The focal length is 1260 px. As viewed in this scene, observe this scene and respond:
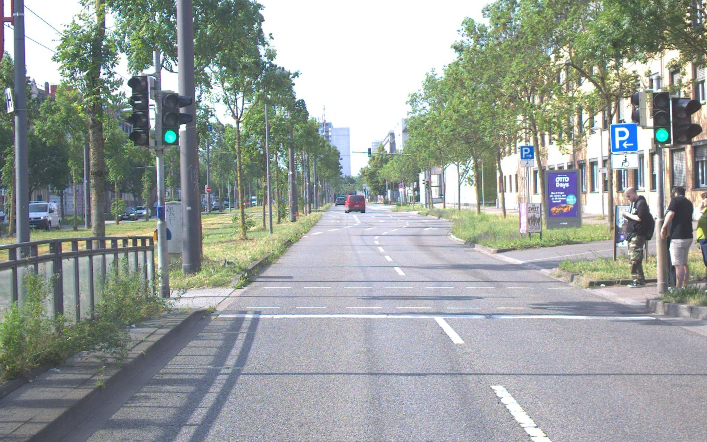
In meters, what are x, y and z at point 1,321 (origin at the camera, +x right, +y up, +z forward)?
(-2.55, -0.76, 9.21)

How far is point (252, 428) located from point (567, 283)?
51.0 feet

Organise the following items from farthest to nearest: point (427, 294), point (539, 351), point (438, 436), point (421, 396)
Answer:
point (427, 294) → point (539, 351) → point (421, 396) → point (438, 436)

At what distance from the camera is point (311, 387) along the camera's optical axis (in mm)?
10404

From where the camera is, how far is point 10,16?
10913mm

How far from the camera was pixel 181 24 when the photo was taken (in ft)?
90.3

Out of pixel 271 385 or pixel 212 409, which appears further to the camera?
pixel 271 385

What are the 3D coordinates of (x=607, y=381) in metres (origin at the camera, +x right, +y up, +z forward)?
(2.22, -1.42, 10.96)

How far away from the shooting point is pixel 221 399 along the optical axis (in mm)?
9827

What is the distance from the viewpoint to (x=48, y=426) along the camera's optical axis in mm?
7907

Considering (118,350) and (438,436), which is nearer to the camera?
(438,436)

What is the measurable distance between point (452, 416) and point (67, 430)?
9.18ft

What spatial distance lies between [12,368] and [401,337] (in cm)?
582

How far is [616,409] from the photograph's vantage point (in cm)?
941

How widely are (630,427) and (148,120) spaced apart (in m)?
12.1

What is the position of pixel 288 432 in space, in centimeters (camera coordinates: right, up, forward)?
(-42, -143, 840)

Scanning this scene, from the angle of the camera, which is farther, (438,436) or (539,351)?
(539,351)

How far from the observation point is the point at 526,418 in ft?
29.4

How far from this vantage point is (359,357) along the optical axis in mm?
12425

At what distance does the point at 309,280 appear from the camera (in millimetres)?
24041

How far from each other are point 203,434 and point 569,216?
41674mm

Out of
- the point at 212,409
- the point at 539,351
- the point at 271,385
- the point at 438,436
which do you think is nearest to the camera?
the point at 438,436

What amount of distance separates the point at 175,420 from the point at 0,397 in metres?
1.21
